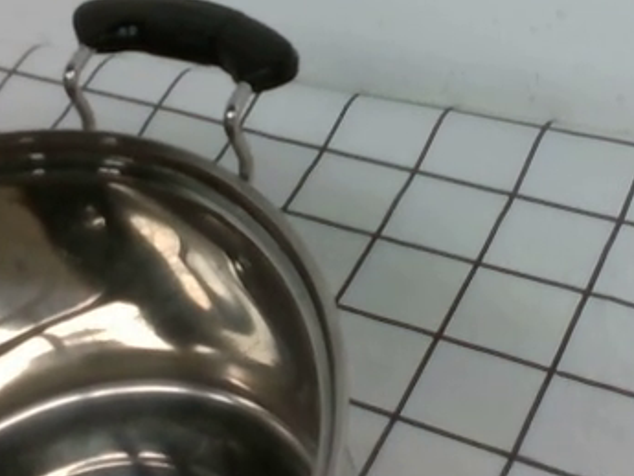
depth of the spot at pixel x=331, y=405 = 278 mm.
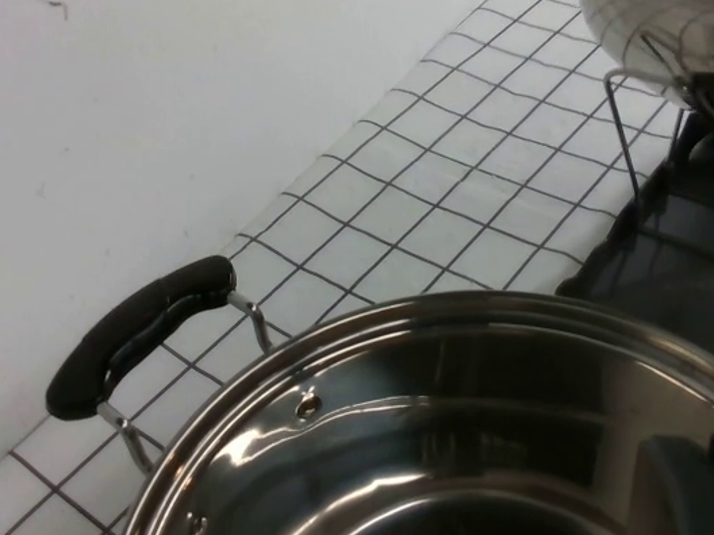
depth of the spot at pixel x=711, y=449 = 104 mm.
